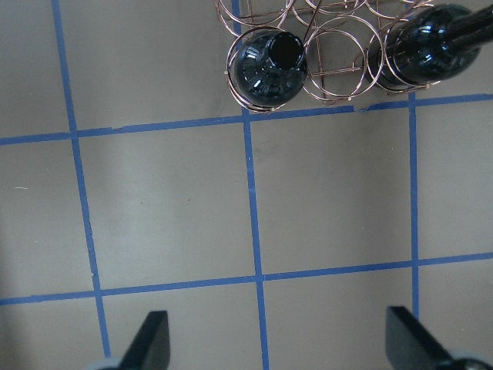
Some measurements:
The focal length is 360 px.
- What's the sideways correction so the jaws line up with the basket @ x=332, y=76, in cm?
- Estimate: 10.5 centimeters right.
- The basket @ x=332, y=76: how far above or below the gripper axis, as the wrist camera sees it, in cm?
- Moving 17.8 centimeters up aligns it.
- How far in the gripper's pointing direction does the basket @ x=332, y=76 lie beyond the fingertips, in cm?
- 35.7 centimeters more.
